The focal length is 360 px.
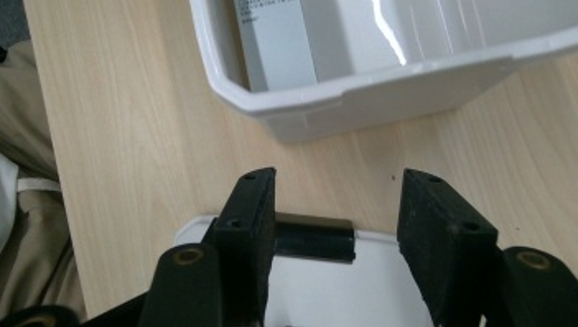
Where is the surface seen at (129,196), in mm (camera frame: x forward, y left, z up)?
(275, 121, -25)

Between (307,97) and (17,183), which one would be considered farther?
(17,183)

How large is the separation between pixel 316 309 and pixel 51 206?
287 mm

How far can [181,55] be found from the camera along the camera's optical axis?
0.947 feet

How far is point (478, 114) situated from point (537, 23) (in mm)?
88

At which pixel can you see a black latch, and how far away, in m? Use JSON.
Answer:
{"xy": [315, 242], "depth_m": 0.234}

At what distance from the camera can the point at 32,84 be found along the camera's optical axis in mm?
370

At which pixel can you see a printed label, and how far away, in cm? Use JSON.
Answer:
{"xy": [275, 30], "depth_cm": 18.9}

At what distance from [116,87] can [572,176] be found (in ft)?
1.182

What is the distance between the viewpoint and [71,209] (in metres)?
0.275

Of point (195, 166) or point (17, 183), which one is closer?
point (195, 166)

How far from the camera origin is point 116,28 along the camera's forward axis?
29.4 cm

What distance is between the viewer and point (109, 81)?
0.288 metres

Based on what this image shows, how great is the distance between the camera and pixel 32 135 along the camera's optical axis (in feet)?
1.215

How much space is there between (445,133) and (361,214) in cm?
9.0

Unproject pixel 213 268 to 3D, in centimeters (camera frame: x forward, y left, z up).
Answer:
(6.5, 1.4, -1.9)

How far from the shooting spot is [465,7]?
281mm

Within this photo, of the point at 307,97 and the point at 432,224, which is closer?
the point at 432,224

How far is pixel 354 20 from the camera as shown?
0.285 m
